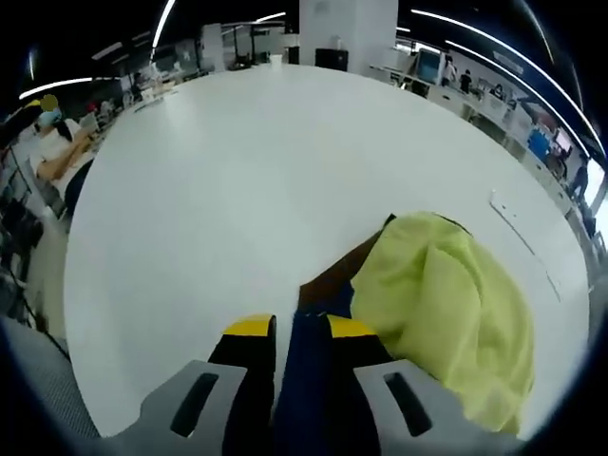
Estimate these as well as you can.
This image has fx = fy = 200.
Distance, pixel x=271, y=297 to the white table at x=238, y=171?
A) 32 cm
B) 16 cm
B
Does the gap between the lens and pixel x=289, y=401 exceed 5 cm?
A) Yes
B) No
A
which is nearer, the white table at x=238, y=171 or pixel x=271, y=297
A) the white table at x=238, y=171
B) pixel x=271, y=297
B
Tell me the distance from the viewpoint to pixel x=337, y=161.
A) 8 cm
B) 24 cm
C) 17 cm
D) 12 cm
B
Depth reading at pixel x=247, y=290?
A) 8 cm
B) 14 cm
B
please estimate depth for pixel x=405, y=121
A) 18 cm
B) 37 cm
B
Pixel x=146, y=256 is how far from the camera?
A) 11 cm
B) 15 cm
B
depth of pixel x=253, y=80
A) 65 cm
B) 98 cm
A
